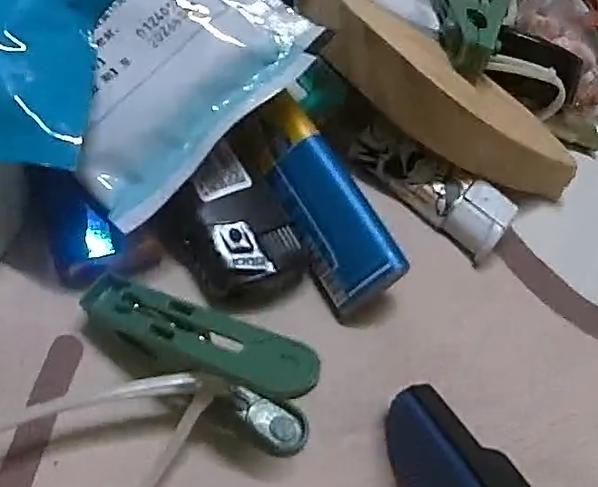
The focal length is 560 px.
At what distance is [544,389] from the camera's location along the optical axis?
12.9 cm

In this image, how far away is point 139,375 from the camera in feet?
0.344

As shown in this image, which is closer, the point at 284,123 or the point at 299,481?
the point at 299,481

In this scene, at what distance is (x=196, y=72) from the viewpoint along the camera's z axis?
0.119 metres

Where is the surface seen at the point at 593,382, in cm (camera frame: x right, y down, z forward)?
(8.2, 3.6, 13.3)

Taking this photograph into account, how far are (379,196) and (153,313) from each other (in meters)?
0.070

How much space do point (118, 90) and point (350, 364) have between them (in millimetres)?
79

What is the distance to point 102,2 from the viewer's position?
4.61 inches

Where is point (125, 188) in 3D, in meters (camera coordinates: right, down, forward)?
(-0.036, -0.012, 0.112)

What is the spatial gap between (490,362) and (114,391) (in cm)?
8.7

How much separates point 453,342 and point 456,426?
0.114 ft

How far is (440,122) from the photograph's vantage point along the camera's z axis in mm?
130

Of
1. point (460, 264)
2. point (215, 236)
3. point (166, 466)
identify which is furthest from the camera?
point (460, 264)

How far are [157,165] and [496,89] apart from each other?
0.326ft

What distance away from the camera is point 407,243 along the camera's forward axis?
0.141m

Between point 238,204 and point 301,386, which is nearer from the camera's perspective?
point 301,386

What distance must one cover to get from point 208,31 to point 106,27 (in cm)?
2.4

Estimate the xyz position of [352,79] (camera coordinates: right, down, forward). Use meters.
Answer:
(0.014, -0.039, 0.131)

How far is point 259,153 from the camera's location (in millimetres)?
133

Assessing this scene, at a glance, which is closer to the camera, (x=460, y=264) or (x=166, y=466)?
(x=166, y=466)

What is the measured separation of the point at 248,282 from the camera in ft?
0.390

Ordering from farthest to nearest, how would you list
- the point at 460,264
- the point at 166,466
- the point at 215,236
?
the point at 460,264 → the point at 215,236 → the point at 166,466

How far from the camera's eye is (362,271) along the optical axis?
12.2cm
